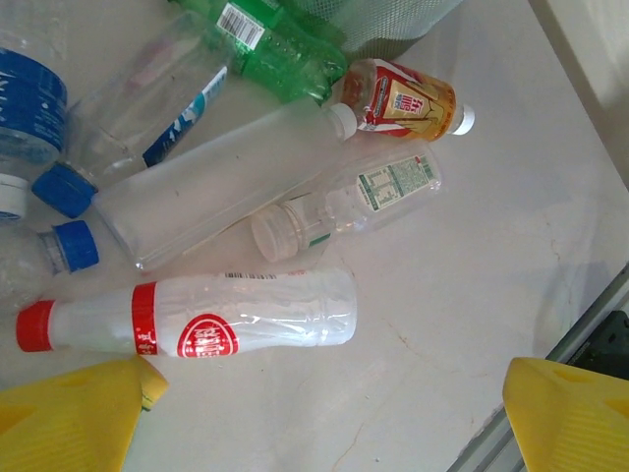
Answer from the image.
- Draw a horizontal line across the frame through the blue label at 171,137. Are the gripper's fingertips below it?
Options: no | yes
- yes
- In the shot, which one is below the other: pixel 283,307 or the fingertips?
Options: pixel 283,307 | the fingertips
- the fingertips
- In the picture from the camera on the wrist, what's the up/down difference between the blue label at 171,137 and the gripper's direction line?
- up 2.0cm
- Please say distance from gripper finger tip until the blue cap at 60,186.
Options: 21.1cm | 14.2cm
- 21.1cm
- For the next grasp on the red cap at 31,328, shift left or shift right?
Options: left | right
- left
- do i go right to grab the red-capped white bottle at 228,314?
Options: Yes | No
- No
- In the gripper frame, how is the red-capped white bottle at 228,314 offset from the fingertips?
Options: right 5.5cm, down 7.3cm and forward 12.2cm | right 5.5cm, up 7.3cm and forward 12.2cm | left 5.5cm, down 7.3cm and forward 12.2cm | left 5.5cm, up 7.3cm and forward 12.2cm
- left 5.5cm, down 7.3cm and forward 12.2cm
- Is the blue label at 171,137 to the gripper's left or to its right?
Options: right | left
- left
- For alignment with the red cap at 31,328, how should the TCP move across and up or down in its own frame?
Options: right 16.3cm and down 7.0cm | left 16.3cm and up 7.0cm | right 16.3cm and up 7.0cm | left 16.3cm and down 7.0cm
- left 16.3cm and down 7.0cm
